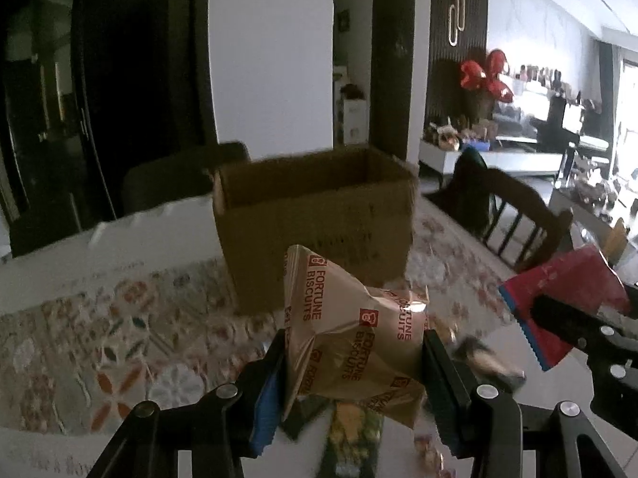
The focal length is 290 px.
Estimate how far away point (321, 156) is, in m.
0.407
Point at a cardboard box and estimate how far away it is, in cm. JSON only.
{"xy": [345, 204], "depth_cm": 30.4}
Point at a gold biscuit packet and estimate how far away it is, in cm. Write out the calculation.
Location: (353, 337)
Edge pixels: (285, 334), (422, 338)
Span in pixels = √((422 - 285)² + (338 - 334)²) = 137 px
Real span ≈ 4.8 cm
Depth = focal length · real span / span in pixels = 290 · 4.8 / 137 = 10.2 cm
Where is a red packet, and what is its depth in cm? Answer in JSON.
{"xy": [580, 279], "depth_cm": 12.5}
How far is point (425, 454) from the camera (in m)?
0.210
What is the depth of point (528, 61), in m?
2.219
